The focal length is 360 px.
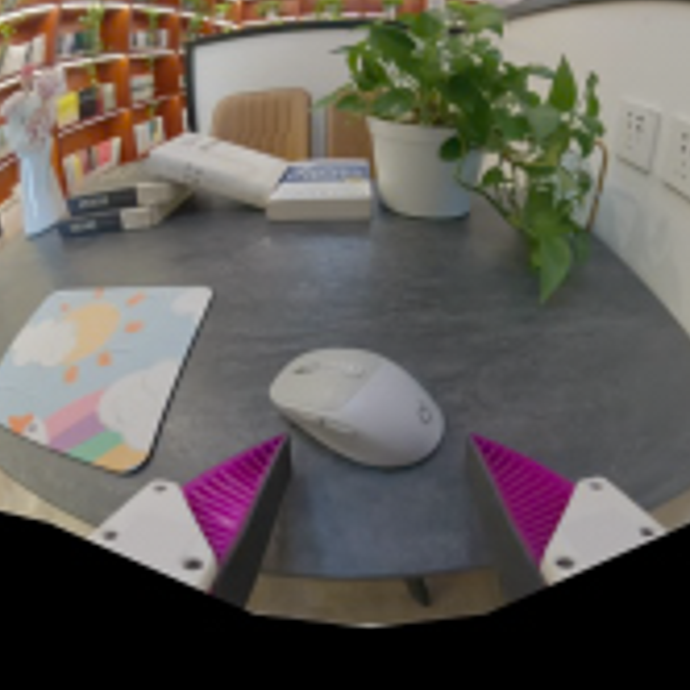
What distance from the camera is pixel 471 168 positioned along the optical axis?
15.95 inches

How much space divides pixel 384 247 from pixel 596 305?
0.244 meters

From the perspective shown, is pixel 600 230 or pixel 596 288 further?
pixel 600 230

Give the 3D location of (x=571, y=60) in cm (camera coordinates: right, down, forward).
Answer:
(39.3, -48.5, 38.6)

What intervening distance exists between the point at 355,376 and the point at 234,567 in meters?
0.139

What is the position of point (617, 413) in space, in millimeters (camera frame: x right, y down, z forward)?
(197, 58, 209)

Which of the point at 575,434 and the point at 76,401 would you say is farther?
the point at 76,401

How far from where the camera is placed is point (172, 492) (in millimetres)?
100

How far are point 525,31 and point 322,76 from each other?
89.9 centimetres

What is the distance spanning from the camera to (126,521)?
3.14 inches

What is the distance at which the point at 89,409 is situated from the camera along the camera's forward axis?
22.4 cm

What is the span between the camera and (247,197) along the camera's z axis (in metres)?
0.471

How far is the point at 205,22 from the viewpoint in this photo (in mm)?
2394

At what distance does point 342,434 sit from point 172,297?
23.9cm

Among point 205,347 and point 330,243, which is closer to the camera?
point 205,347

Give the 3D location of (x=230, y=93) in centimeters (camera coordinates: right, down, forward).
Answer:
(-50.8, -103.0, 120.3)

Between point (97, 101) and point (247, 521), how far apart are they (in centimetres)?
275.3

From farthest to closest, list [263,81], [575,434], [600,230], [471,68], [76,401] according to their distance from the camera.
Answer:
[263,81], [600,230], [471,68], [76,401], [575,434]

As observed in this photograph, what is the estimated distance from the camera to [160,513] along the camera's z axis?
0.288ft

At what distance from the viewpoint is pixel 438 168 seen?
398 mm

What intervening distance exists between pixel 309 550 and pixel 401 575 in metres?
0.048

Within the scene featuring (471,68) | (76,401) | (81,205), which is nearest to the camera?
(76,401)

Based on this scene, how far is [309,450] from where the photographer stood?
212 mm
